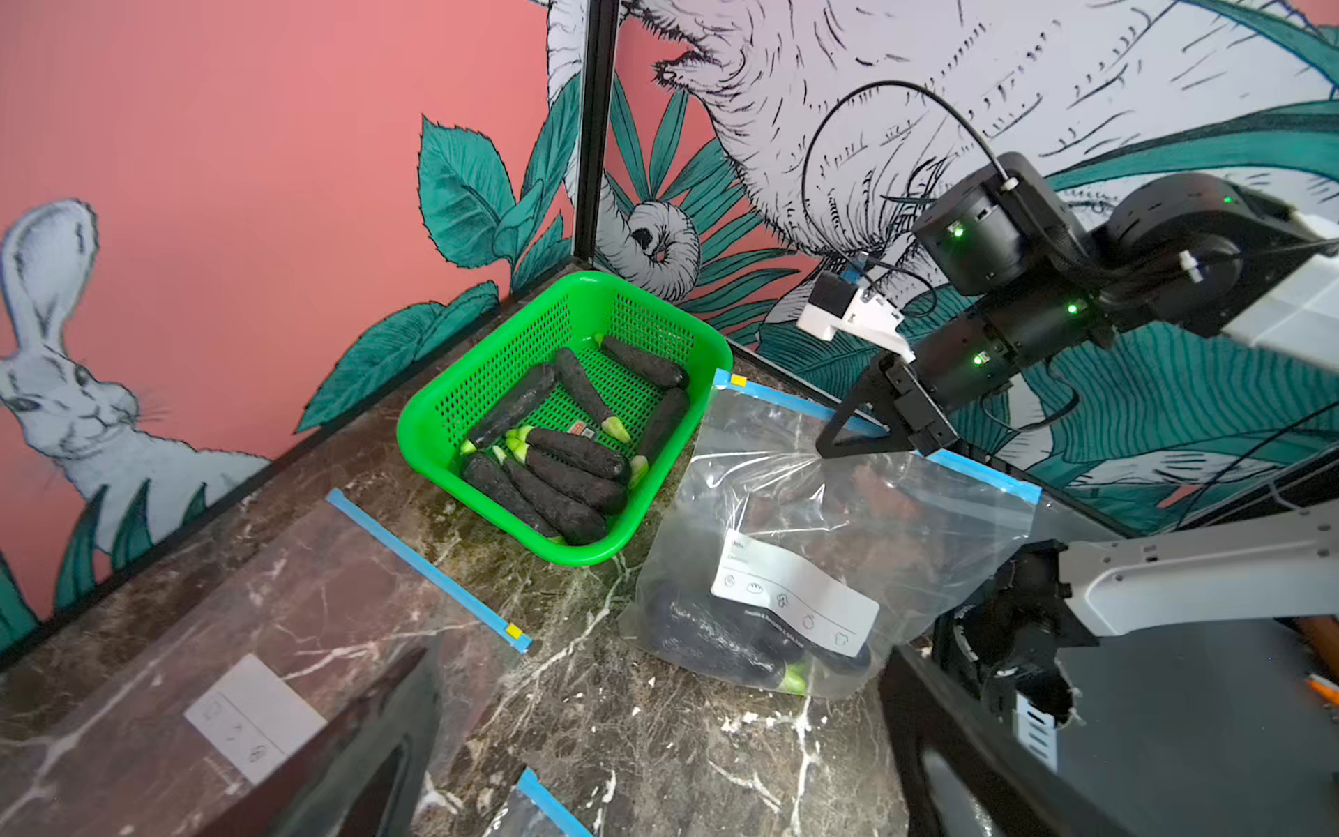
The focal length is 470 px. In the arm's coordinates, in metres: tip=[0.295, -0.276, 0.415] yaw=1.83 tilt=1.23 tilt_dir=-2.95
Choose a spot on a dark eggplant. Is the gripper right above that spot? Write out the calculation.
Dark eggplant: pixel (724, 637)
Spot straight below the gripper: (574, 826)
Gap right in the image: about 0.125 m
Gap up in the image: about 0.128 m
Image right, in the arm's axes = (cos(yaw), sin(yaw)) = (cos(1.83), sin(1.83)) = (-0.256, 0.967)
Image up, in the arm's axes = (-sin(yaw), cos(yaw)) = (-0.967, -0.256)
Move = gap right * image right + gap up * image up = 0.125 * (-0.256, 0.967) + 0.128 * (-0.967, -0.256) = (-0.156, 0.088) m
Target = tip + move = (0.295, -0.276) + (-0.156, 0.088) = (0.139, -0.188) m
Distance to move = sqrt((-0.156)^2 + 0.088^2) = 0.179 m
Lined up (within 0.02 m)? 0.179 >= 0.02, so no
